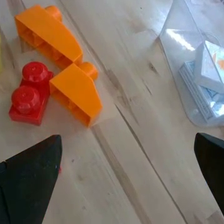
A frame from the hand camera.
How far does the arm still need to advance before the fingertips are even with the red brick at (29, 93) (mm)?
101
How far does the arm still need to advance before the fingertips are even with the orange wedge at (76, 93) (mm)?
119
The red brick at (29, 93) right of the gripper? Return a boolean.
false
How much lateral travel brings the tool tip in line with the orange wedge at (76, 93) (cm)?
5.2 left
